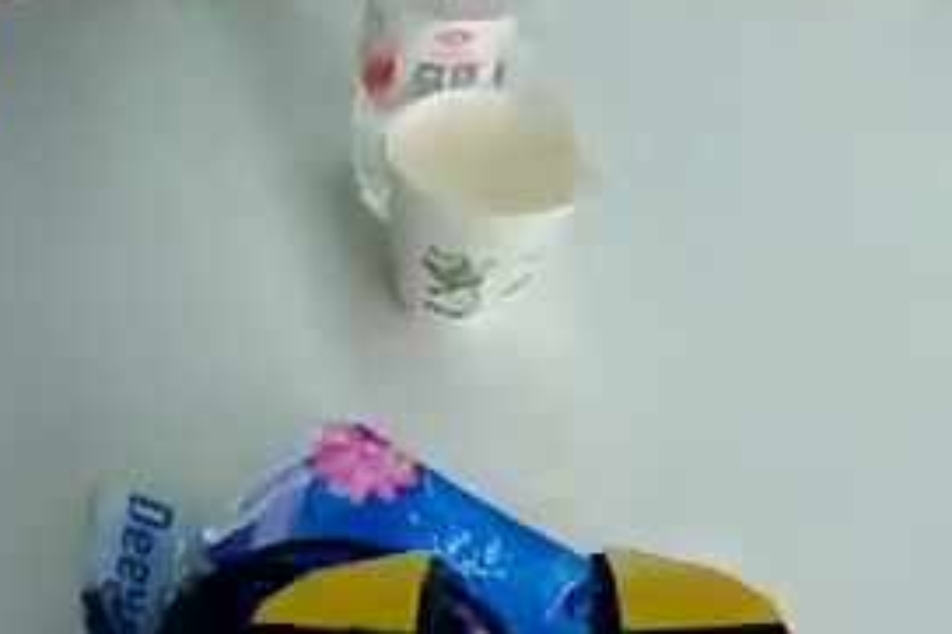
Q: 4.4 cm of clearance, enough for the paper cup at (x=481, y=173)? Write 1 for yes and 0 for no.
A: 0
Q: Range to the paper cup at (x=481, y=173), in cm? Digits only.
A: 26
